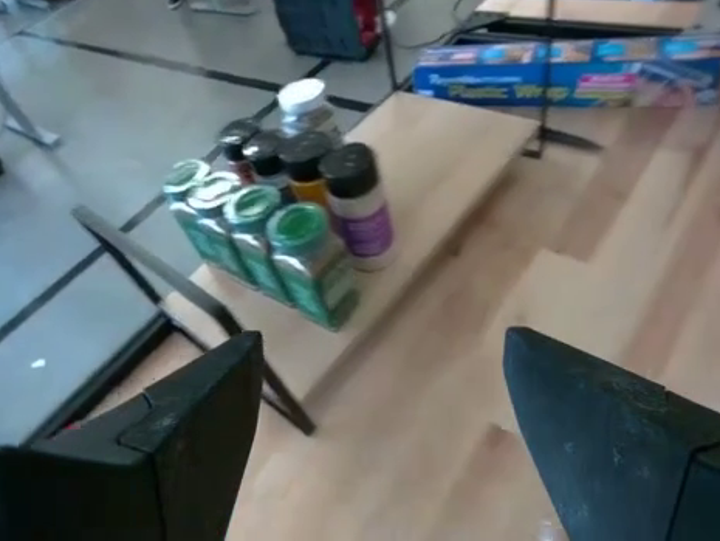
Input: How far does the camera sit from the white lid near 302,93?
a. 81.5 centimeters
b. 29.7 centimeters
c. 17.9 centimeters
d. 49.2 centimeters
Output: d. 49.2 centimeters
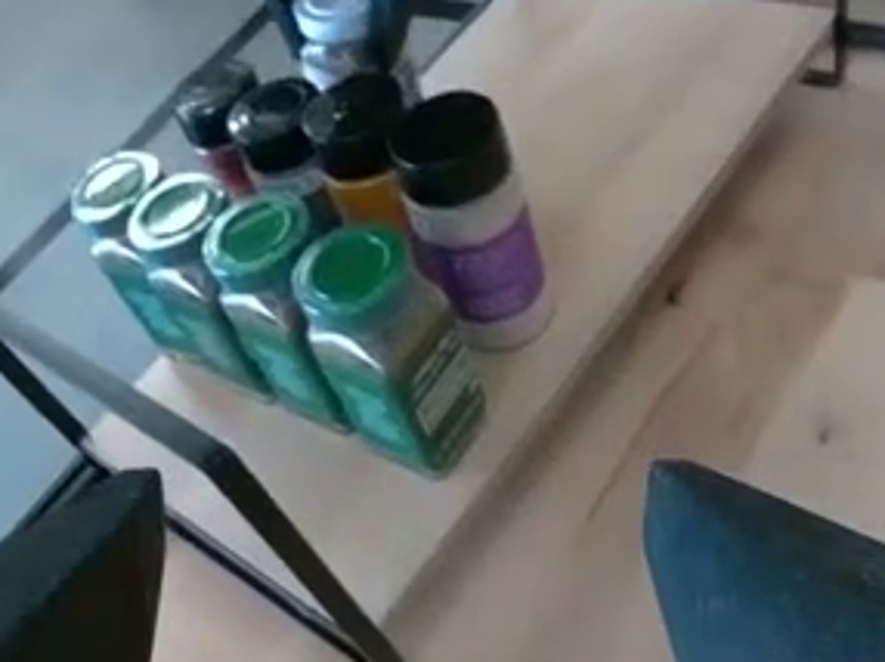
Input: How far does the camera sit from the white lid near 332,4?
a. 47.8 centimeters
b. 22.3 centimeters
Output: a. 47.8 centimeters
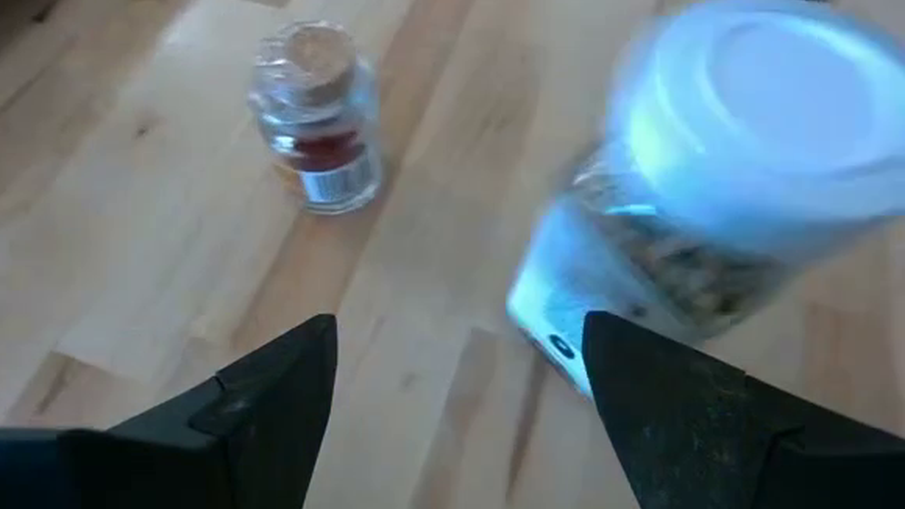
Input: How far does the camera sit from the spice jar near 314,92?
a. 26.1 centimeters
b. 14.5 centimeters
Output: b. 14.5 centimeters
